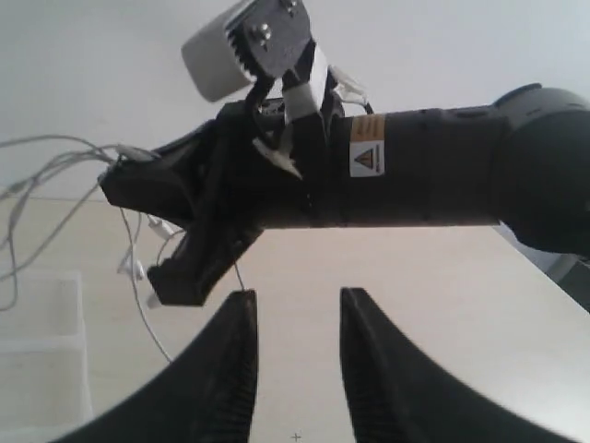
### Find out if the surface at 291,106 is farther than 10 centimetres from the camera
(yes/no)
yes

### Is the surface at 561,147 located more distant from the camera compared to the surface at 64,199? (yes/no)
no

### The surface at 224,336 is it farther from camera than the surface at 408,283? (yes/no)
no

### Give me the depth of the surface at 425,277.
78.6 centimetres

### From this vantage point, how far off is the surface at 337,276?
70.2 centimetres

